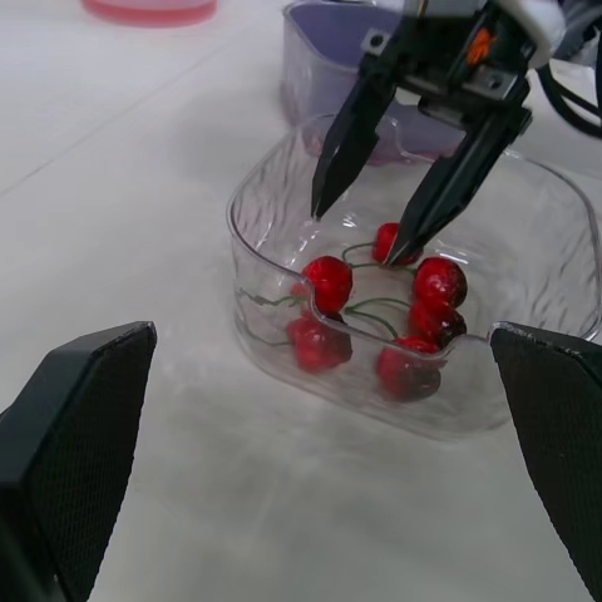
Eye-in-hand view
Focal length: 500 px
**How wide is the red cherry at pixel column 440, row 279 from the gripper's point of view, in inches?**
1.1

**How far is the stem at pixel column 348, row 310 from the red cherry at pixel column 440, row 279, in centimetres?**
5.3

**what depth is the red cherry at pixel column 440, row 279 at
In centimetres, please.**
27.2

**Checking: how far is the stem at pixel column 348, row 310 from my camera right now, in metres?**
0.279

